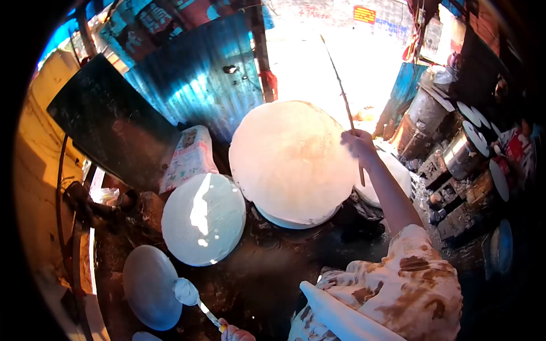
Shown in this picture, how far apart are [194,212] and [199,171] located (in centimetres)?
35.8

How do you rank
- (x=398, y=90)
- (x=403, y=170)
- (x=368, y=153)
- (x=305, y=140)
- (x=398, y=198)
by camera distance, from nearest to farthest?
(x=398, y=198) → (x=368, y=153) → (x=305, y=140) → (x=403, y=170) → (x=398, y=90)

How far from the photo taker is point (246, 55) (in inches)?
30.57

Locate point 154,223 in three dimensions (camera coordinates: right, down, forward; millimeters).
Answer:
(-644, 242, 700)

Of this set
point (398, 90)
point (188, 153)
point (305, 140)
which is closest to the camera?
point (305, 140)

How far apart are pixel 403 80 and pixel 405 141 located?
0.632 m

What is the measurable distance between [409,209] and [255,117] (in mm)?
470

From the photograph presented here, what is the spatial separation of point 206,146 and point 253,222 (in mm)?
632

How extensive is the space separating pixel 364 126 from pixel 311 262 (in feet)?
6.345

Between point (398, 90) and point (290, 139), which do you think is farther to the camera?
point (398, 90)

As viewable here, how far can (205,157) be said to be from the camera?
970 mm

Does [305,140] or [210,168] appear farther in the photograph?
[210,168]

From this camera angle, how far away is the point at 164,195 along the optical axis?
0.852 m

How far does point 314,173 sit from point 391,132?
1.804 metres

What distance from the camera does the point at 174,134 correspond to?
953 millimetres

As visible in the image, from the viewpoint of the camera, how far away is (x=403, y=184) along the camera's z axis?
2.413 feet

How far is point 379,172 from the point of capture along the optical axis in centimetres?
36.7

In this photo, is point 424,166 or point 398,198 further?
point 424,166

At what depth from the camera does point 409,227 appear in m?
0.284

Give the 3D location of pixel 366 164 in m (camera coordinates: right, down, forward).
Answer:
(0.211, -0.029, 0.389)

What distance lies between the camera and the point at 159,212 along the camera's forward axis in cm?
77.7

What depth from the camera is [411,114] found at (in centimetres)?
120.7

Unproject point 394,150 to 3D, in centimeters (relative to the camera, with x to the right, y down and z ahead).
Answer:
(130.1, -29.1, 165.8)
